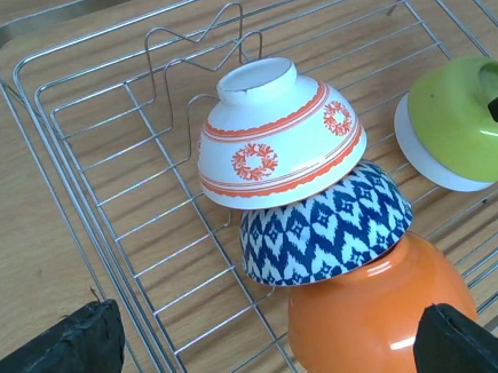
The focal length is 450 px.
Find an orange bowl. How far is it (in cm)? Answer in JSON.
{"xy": [354, 322], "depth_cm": 23.7}
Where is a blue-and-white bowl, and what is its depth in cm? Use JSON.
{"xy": [316, 238], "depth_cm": 24.5}
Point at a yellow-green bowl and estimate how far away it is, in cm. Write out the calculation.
Location: (453, 124)
Edge pixels: (454, 58), (488, 181)
Span in pixels = sqrt((488 - 454)^2 + (181 - 58)^2) = 128 px
Actual span: about 10.3 cm
Distance = focal length * actual span / span in pixels = 450 * 10.3 / 128 = 36.2 cm
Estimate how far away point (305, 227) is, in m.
0.248
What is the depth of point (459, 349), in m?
0.074
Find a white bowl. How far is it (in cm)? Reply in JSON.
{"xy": [283, 135], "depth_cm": 24.7}
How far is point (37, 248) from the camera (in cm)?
33.1
